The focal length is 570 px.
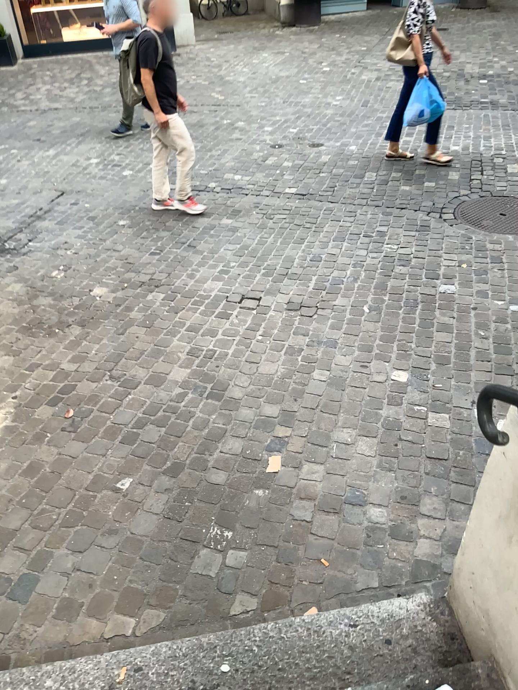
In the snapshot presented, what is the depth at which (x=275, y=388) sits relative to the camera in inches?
116

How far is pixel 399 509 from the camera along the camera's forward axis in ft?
7.50

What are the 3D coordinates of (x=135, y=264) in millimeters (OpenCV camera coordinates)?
(-899, -538, 4199)

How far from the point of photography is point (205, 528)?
226 cm

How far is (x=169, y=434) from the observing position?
2707 mm

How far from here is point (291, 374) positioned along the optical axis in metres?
3.04

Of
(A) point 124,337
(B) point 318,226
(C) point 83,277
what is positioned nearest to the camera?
(A) point 124,337

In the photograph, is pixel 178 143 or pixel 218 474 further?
pixel 178 143

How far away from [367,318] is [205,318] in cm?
99

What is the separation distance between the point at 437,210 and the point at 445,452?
9.48ft

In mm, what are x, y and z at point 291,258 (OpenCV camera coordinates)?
(244, -573, 4172)

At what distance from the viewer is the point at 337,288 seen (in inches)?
149

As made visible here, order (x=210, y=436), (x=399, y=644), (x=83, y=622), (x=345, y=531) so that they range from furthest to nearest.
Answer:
1. (x=210, y=436)
2. (x=345, y=531)
3. (x=83, y=622)
4. (x=399, y=644)

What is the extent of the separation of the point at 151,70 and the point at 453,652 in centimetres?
417

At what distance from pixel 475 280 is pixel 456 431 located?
1.50m

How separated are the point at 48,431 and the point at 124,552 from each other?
844 mm

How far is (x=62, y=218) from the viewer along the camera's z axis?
16.4 feet

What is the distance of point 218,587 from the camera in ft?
6.70

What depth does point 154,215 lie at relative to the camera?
16.2 ft

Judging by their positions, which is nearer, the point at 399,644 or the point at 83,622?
the point at 399,644

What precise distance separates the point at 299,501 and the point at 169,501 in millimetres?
534

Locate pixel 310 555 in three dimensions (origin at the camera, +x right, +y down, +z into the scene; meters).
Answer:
(0.19, 0.81, 2.13)

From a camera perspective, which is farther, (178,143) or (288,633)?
(178,143)
